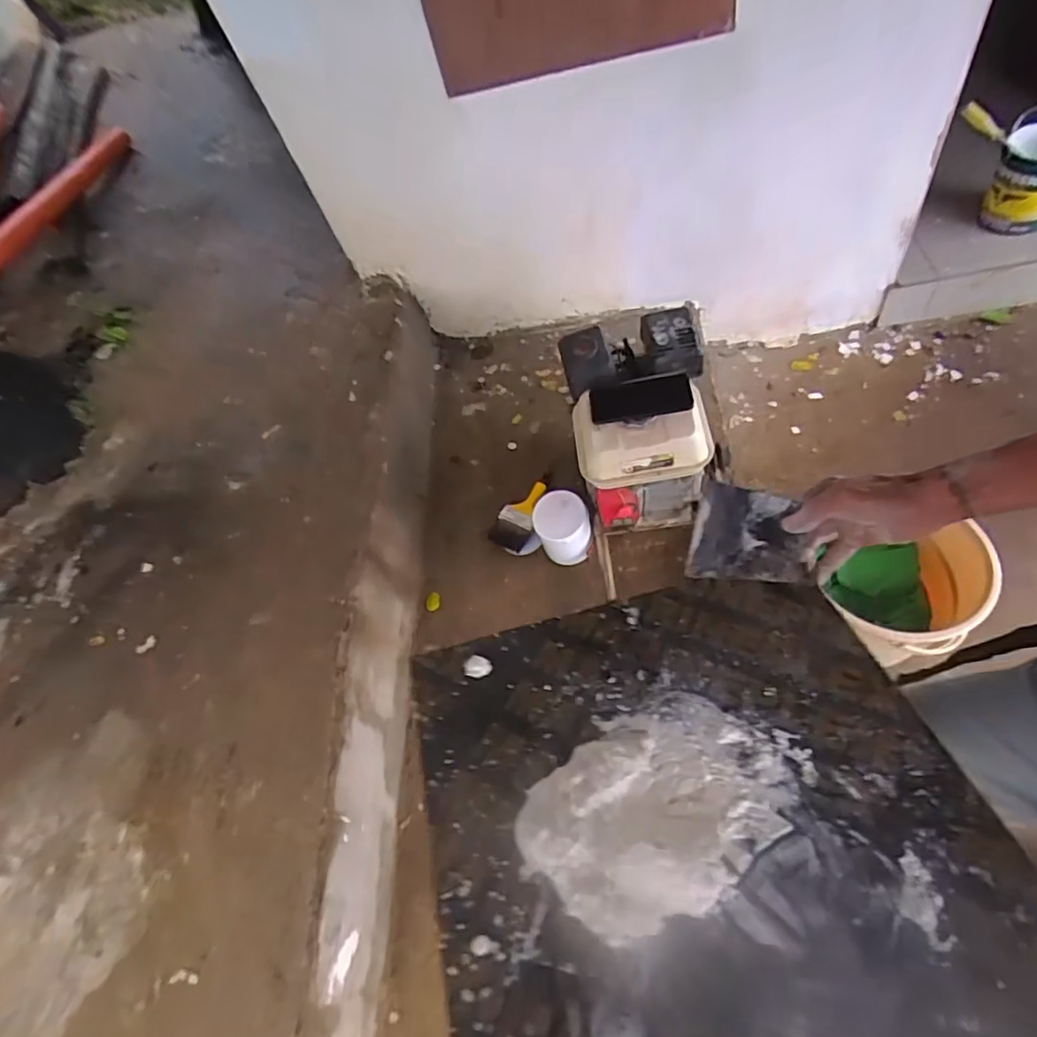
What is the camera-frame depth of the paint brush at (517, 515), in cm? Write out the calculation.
Opposite edges: (534, 482), (534, 552)
Actual size parallel to the image plane ~ 17.2 cm
Size in pixels = 552 - 482 = 70 px
Focal length ~ 580 px
Depth = focal length * actual size / size in pixels = 580 * 17.2 / 70 = 142.5 cm
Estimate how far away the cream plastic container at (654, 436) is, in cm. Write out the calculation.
Opposite edges: (574, 444), (709, 426)
Actual size parallel to the image plane ~ 25.3 cm
Size in pixels = sqrt((709 - 574)**2 + (444 - 426)**2) = 136 px
Depth = focal length * actual size / size in pixels = 580 * 25.3 / 136 = 107.9 cm
